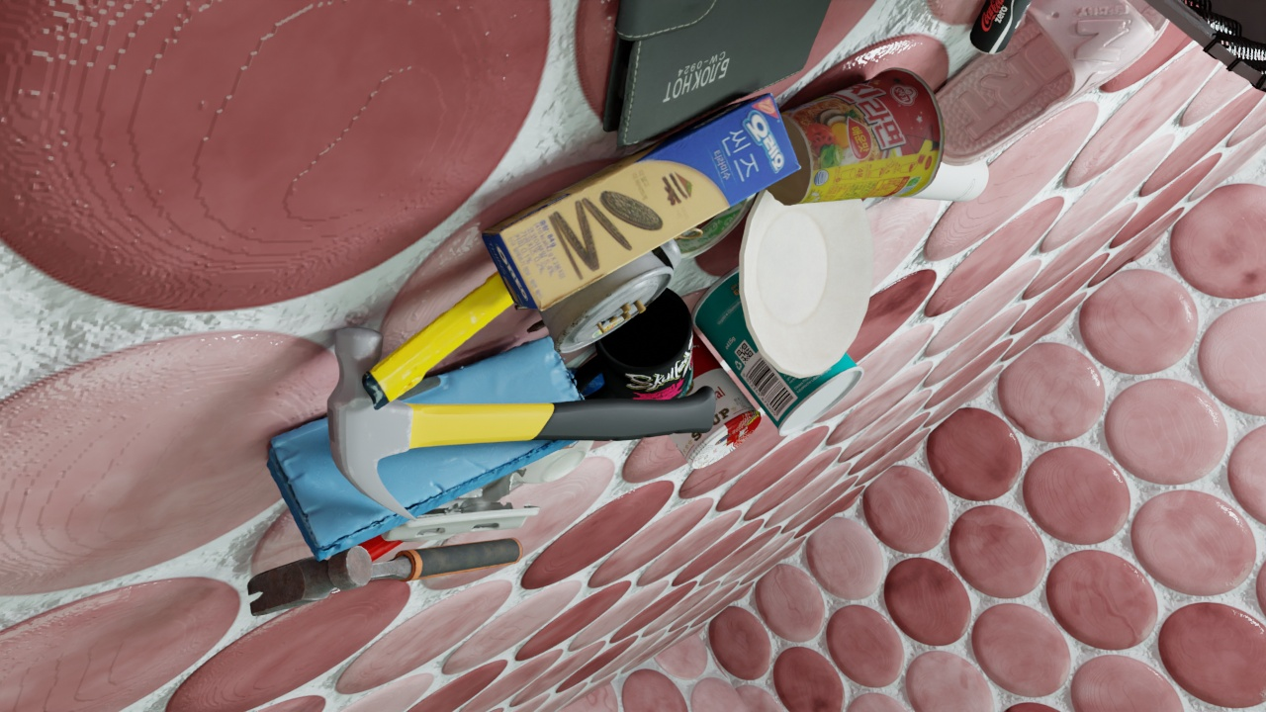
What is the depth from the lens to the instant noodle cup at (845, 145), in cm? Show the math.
Edges: (786, 130), (944, 130)
Real span across the line of sight ≈ 11.9 cm
Span in the image = 944 − 786 = 158 px
Focal length ≈ 910 px
Distance = focal length × real span ÷ span in the image = 910 × 11.9 ÷ 158 = 68.5 cm
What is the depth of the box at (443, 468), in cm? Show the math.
Edges: (285, 502), (573, 379)
Real span across the line of sight ≈ 23.2 cm
Span in the image = √((573 − 285)² + (502 − 379)²) = 313 px
Distance = focal length × real span ÷ span in the image = 910 × 23.2 ÷ 313 = 67.5 cm
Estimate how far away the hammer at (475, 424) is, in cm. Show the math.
Edges: (335, 358), (713, 424)
Real span across the line of sight ≈ 28.2 cm
Span in the image = √((713 − 335)² + (424 − 358)²) = 384 px
Distance = focal length × real span ÷ span in the image = 910 × 28.2 ÷ 384 = 66.8 cm
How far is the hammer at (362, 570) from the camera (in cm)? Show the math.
Edges: (249, 594), (515, 539)
Real span across the line of sight ≈ 25.3 cm
Span in the image = √((515 − 249)² + (594 − 539)²) = 272 px
Distance = focal length × real span ÷ span in the image = 910 × 25.3 ÷ 272 = 84.6 cm
